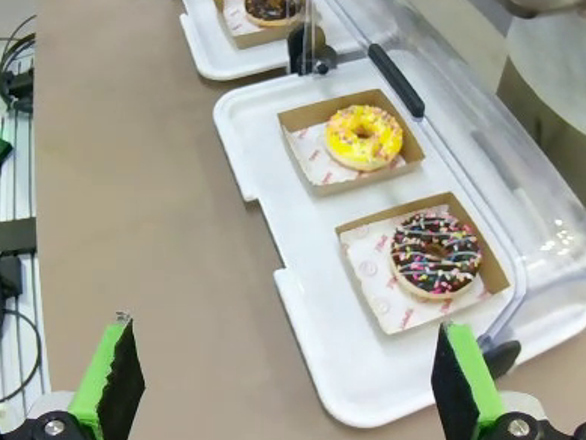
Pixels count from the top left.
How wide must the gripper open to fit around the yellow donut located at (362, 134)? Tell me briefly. Roughly 9.0 cm.
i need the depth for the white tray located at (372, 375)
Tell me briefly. Close to 48.6 cm.
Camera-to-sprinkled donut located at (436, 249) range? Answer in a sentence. I'd say 52.7 cm.
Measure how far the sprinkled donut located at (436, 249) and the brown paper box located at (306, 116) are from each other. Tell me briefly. Roughly 24.8 cm.
